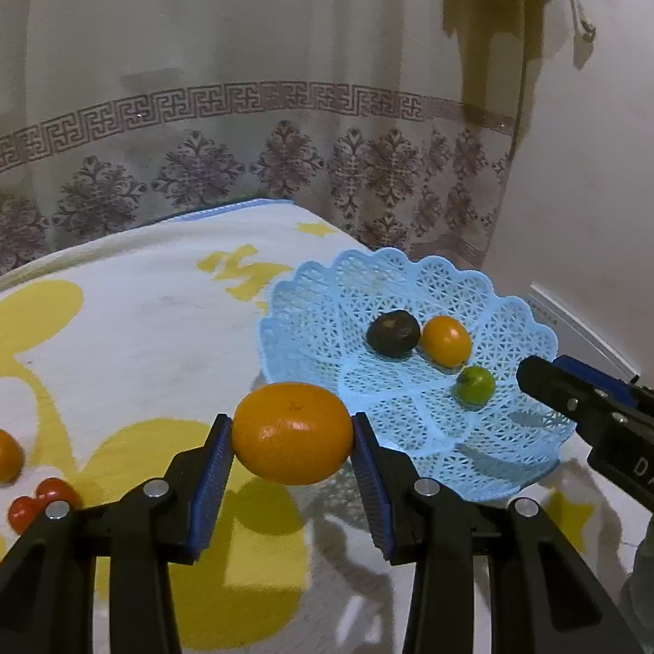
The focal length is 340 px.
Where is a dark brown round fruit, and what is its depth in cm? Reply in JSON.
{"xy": [395, 332], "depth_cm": 24.8}
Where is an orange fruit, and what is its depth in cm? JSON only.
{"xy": [293, 430], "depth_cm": 10.4}
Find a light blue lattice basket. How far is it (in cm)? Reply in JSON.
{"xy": [491, 450], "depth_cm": 18.4}
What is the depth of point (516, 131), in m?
0.629
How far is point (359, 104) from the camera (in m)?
0.410
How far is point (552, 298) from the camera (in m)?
0.743
